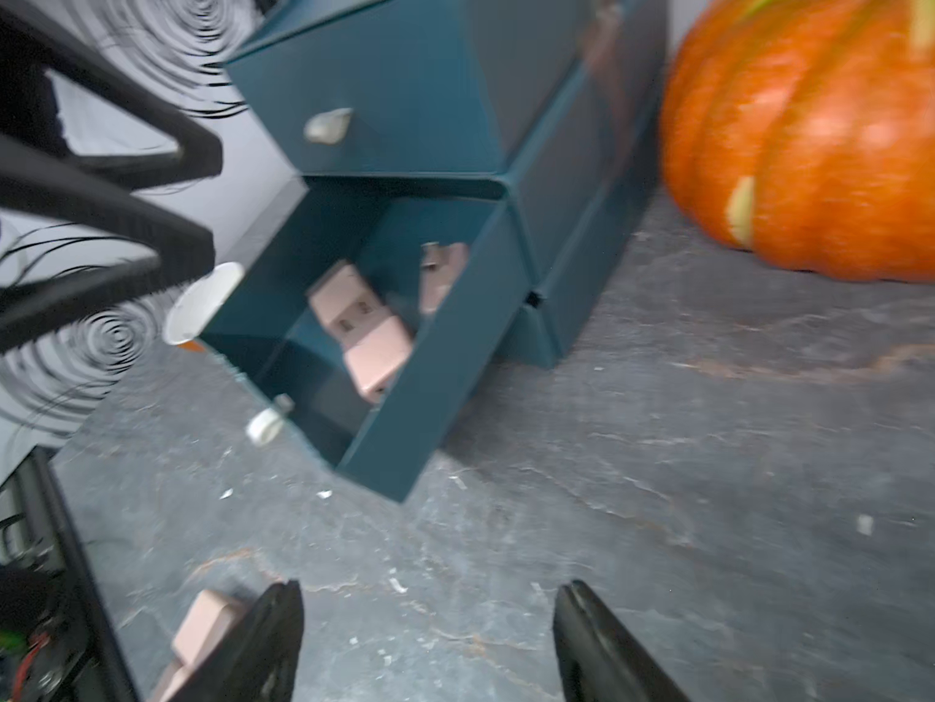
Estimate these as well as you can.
Operator: On which side should I place a label so it stays clear of the orange pumpkin, right or left?
Robot: left
Operator: Which half of the photo would you search to find the orange pumpkin, right or left?
Robot: right
